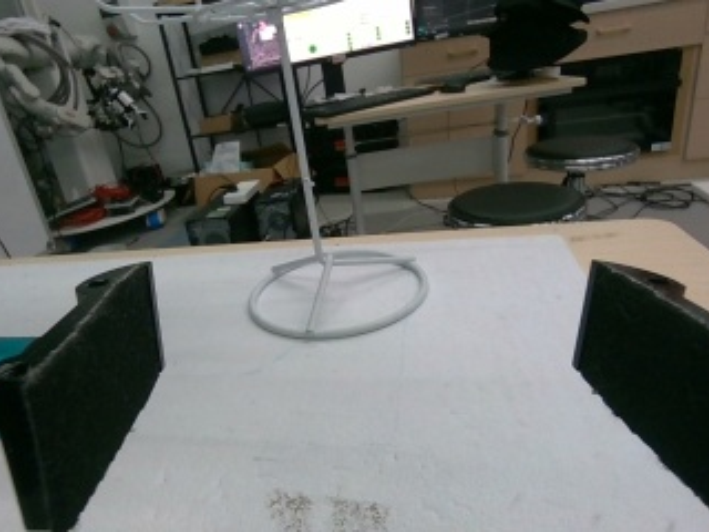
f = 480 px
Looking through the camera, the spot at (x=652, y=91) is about 236.6 centimeters away.
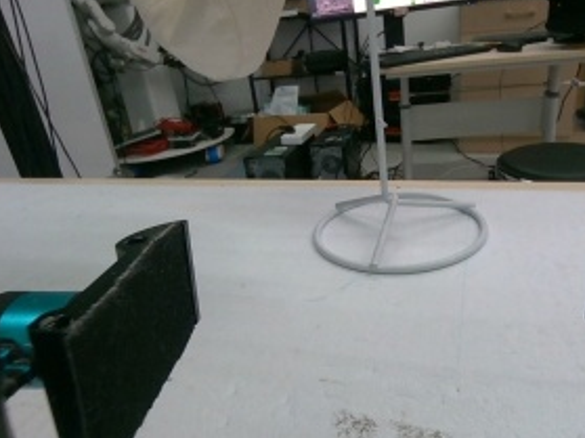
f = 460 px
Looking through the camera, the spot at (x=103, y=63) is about 260.1 centimeters away.
